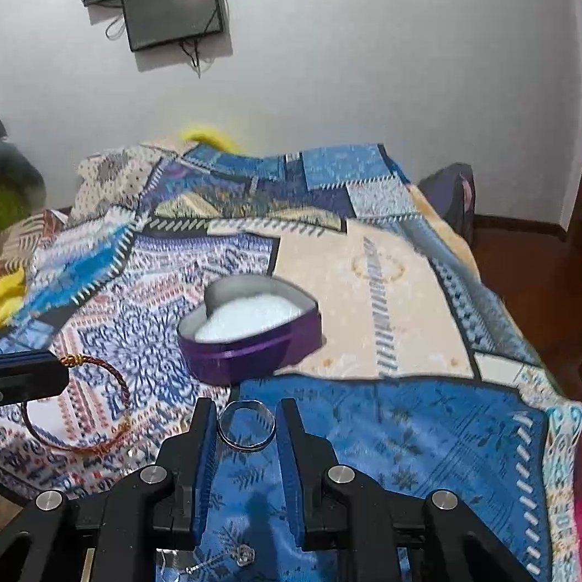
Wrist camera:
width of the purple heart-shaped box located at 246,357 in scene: 10 centimeters
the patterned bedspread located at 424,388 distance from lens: 19 centimeters
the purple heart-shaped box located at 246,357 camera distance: 22 centimeters
